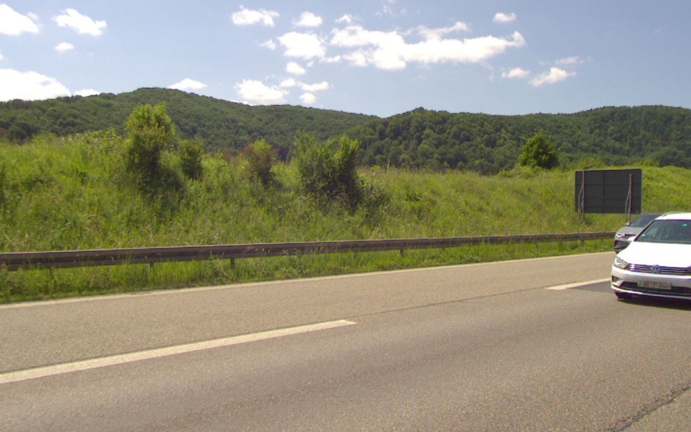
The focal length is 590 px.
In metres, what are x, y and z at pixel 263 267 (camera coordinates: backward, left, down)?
(-13.47, 1.89, 1.15)

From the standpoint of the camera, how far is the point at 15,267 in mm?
9950

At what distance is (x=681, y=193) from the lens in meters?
51.4

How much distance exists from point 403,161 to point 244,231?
14305 millimetres

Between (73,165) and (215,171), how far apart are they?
4.99 metres

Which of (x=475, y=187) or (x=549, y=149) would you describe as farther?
(x=549, y=149)

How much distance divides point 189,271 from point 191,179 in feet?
23.5

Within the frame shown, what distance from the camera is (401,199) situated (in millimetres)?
24813

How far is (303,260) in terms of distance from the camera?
46.9 feet

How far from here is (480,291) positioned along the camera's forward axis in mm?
11402

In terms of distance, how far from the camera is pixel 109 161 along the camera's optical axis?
1719 centimetres

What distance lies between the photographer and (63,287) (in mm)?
10236

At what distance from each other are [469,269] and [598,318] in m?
7.47

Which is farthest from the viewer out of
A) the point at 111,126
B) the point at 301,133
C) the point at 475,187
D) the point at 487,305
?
the point at 475,187

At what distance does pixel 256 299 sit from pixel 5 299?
4131 millimetres

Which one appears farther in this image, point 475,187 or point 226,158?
point 475,187

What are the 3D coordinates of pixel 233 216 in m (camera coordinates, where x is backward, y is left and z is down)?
(-17.53, 3.39, 0.01)

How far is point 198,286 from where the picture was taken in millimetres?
11646

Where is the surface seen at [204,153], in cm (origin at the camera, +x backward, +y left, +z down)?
(-1988, 485, -205)

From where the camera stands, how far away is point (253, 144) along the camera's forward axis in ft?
69.8

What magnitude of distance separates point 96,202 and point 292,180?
7.73 metres

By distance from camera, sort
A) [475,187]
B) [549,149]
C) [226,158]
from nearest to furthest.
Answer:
[226,158] < [475,187] < [549,149]

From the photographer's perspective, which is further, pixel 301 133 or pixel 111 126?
pixel 301 133
